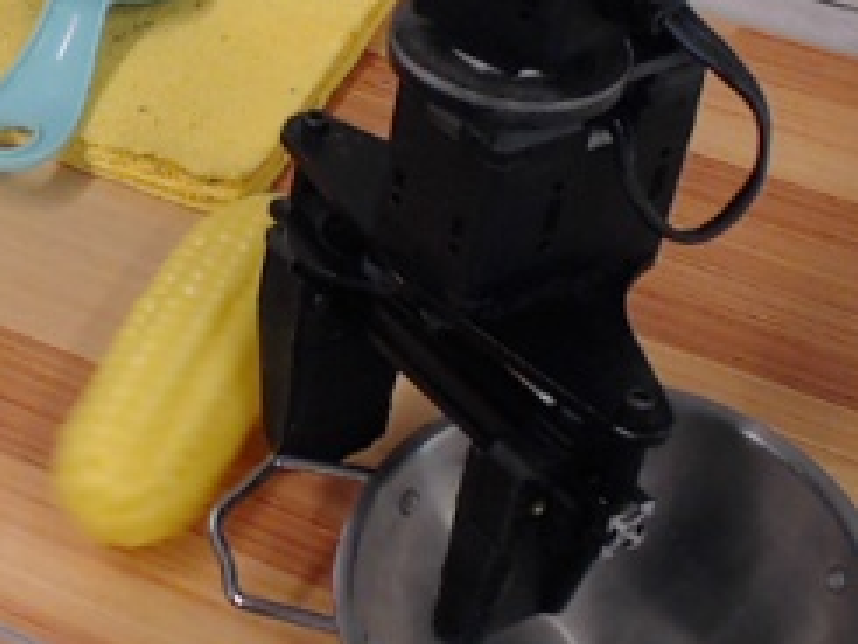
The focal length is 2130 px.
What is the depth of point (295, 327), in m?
0.398
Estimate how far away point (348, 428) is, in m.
0.424
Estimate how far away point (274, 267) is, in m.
0.399
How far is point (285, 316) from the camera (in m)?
0.400
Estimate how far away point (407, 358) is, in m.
0.385
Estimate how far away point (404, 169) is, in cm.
36.0
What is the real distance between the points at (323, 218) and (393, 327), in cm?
2.6
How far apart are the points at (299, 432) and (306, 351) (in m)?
0.020
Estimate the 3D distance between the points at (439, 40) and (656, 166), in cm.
5.0
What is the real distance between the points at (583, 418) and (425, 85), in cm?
6.3
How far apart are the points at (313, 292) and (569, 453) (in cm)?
6.6
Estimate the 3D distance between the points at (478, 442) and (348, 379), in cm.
6.2
